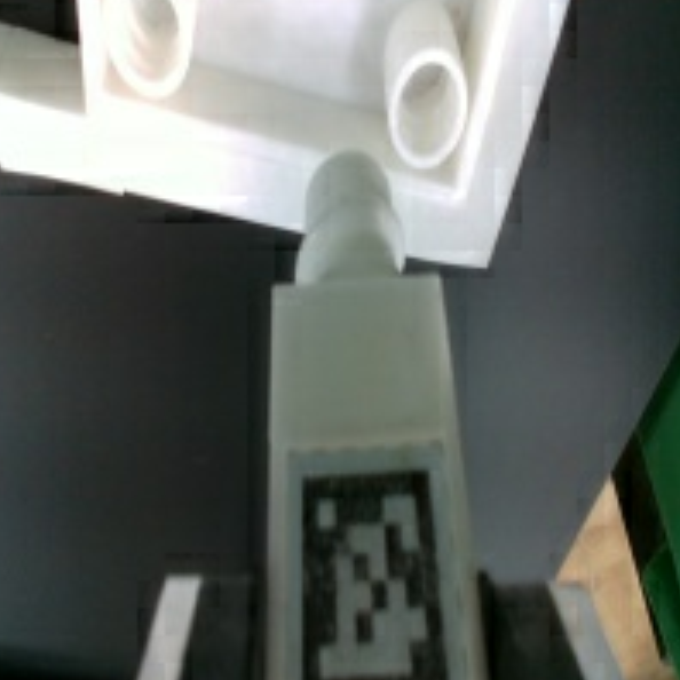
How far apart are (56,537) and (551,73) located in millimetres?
363

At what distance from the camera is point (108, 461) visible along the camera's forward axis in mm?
357

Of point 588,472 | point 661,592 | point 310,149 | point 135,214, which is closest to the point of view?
point 310,149

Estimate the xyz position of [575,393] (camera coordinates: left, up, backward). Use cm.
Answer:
(-14.9, -1.9, -34.7)

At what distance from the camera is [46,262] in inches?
11.29

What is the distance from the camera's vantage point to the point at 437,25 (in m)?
0.224

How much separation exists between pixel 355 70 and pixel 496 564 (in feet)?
0.896

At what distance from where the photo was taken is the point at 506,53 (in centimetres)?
21.7

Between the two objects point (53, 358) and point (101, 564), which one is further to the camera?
point (101, 564)

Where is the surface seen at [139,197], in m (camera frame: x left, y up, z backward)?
(0.101, 0.040, -0.272)

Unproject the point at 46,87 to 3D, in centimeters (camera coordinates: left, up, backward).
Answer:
(12.1, 5.9, -22.3)

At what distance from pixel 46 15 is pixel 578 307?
0.285m

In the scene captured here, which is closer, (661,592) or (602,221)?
(602,221)

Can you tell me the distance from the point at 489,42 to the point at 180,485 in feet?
0.851

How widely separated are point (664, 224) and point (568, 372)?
0.073 m

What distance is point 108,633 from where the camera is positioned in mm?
447

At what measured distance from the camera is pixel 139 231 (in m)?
0.281

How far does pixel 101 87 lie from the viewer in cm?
22.0

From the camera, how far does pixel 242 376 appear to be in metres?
0.329

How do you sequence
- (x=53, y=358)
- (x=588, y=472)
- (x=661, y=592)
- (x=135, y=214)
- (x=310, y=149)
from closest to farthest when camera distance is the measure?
(x=310, y=149) → (x=135, y=214) → (x=53, y=358) → (x=588, y=472) → (x=661, y=592)

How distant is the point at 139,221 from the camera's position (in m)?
0.278

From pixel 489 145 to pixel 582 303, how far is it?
11.6 cm

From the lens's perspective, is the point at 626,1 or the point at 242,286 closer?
the point at 626,1
